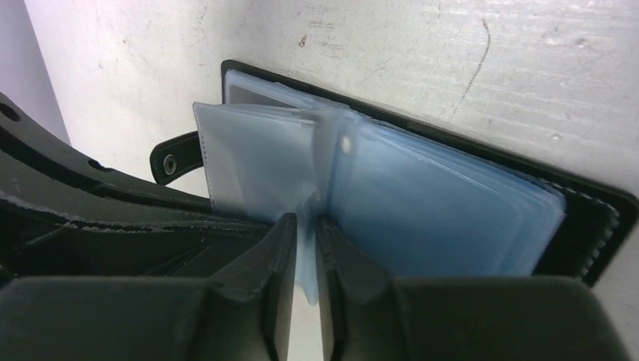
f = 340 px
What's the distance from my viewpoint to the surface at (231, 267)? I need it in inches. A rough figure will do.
3 inches or so.
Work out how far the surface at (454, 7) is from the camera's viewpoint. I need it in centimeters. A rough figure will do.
The surface at (454, 7) sits about 9 centimeters away.
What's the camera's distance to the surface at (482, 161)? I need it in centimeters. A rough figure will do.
I'd estimate 10 centimeters.
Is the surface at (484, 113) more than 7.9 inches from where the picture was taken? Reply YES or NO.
NO
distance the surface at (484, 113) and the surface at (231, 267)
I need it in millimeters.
About 78 millimeters, straight-line.
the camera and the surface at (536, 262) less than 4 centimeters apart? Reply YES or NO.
NO
